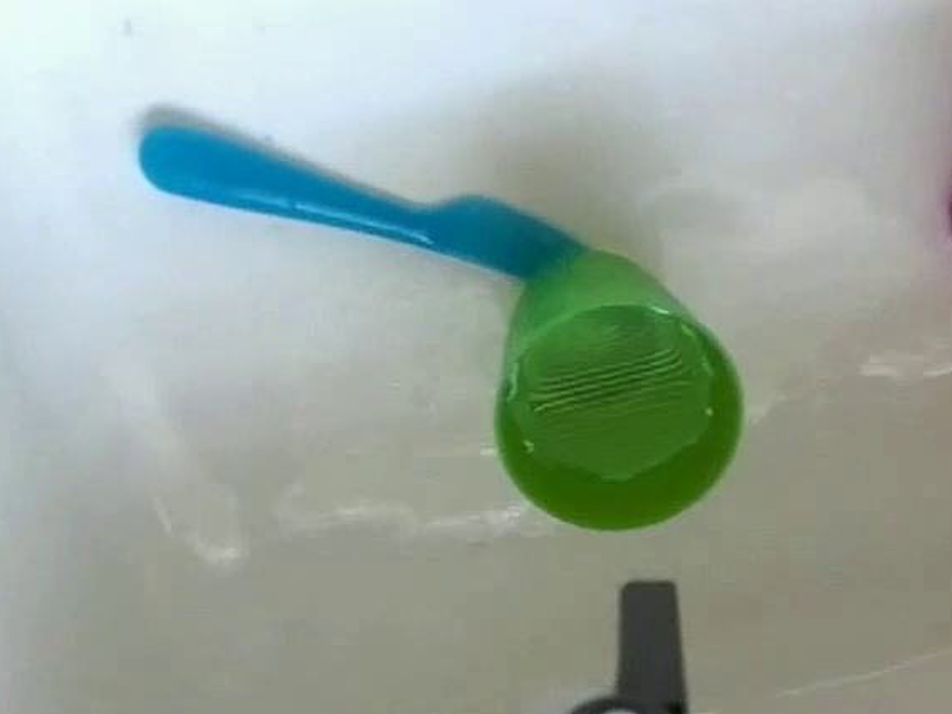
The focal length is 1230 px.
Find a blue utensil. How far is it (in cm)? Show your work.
Position in the image: (209, 168)
Endpoints: (140, 150), (573, 255)
Span in pixels = √((573 - 140)² + (255 - 150)²) = 446 px
Real span ≈ 14.5 cm
Distance = focal length · real span / span in pixels = 1230 · 14.5 / 446 = 40.0 cm
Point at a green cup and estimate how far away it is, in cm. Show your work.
Position in the image: (620, 392)
Endpoints: (517, 487), (689, 314)
Span in pixels = √((689 - 517)² + (487 - 314)²) = 244 px
Real span ≈ 7.7 cm
Distance = focal length · real span / span in pixels = 1230 · 7.7 / 244 = 38.8 cm
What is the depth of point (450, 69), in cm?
40.2
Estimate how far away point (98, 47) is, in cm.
38.8
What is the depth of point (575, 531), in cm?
48.0
